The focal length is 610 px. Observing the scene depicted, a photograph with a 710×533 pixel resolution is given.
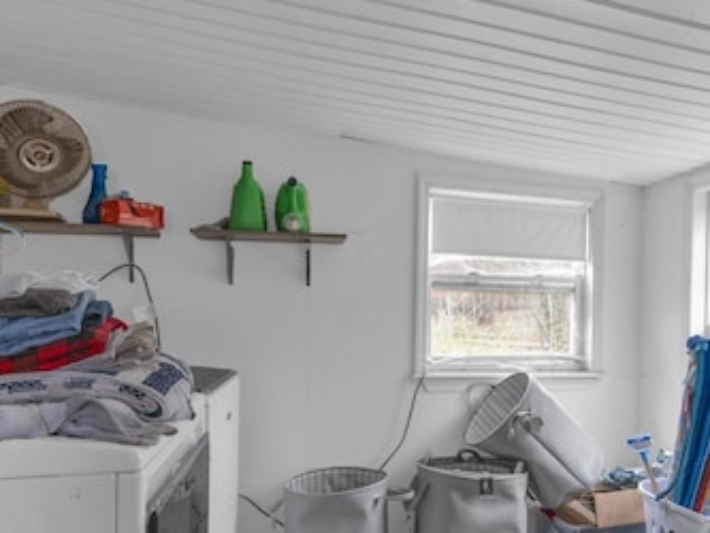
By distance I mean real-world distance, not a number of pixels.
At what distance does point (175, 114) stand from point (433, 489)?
6.20 ft

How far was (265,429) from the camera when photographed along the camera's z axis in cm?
272

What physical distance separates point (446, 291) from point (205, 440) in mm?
1549

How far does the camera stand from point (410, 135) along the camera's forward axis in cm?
267

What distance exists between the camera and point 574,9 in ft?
4.75

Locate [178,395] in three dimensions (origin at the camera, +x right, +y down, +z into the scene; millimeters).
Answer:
(-351, 268, 1300)

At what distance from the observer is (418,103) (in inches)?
89.3

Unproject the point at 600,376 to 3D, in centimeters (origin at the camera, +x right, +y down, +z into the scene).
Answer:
(125, 56, 291)

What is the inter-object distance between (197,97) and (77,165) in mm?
524

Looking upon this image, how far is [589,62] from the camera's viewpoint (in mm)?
1719

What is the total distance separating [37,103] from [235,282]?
3.14 ft

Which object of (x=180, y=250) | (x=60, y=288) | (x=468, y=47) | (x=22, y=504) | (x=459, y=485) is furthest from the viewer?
(x=180, y=250)

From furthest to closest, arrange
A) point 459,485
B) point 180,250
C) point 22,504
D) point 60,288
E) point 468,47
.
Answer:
point 180,250 → point 459,485 → point 468,47 → point 60,288 → point 22,504

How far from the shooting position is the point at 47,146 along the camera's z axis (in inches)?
100.0

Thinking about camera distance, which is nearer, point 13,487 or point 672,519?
point 13,487

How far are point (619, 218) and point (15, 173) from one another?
2.63m

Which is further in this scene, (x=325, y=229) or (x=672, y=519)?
(x=325, y=229)

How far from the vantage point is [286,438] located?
2.72 meters

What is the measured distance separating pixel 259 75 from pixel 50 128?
2.85ft

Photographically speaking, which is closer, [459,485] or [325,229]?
[459,485]

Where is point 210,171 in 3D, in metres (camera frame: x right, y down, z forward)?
(-0.59, -0.39, 2.76)

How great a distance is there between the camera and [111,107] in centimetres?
274

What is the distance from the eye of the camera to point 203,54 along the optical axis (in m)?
2.12
